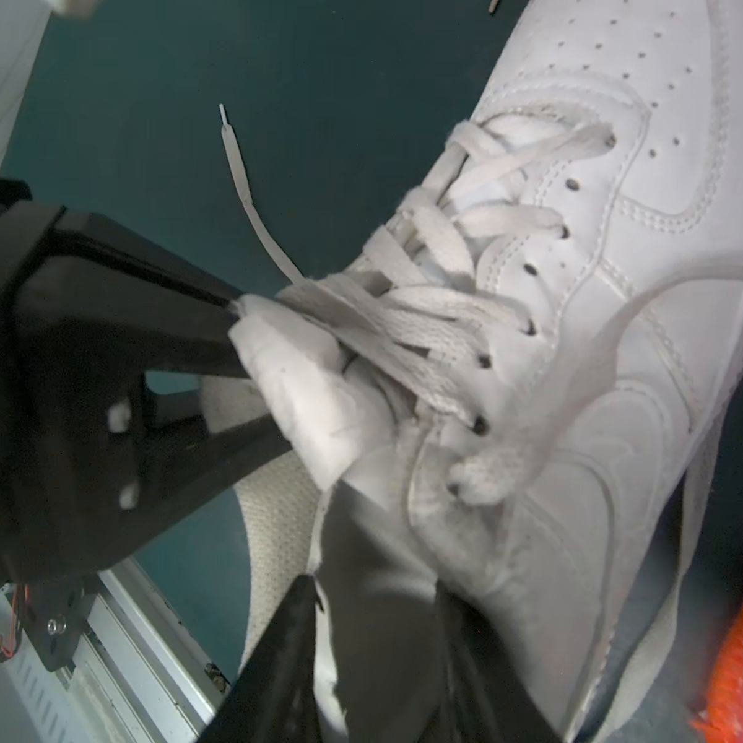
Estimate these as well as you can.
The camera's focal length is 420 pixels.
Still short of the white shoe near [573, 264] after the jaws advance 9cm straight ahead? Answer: Nope
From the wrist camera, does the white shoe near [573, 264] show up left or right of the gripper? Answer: right
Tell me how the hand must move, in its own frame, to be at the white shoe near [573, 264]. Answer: Right: 4.6cm / up: 6.2cm / forward: 4.1cm
